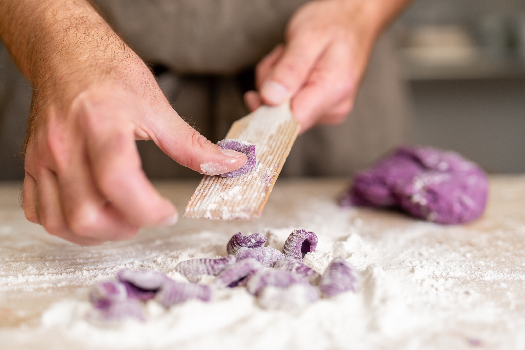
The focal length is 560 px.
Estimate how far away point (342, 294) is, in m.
0.32
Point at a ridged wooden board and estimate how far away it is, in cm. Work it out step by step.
Pixel: (255, 181)
Edges: (212, 218), (289, 104)
Span in the image = √((289 − 212)² + (218 − 104)²) = 138 px
Real span ≈ 9.3 cm
Depth = focal length × real span / span in the image = 560 × 9.3 / 138 = 37.7 cm
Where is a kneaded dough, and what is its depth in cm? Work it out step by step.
Pixel: (423, 186)
Edges: (354, 181), (487, 189)
Span in the image = √((487 − 354)² + (189 − 181)²) = 133 px
Real span ≈ 12.5 cm
Depth = focal length × real span / span in the image = 560 × 12.5 / 133 = 52.6 cm
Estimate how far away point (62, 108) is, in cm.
32.8
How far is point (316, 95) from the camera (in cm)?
49.5
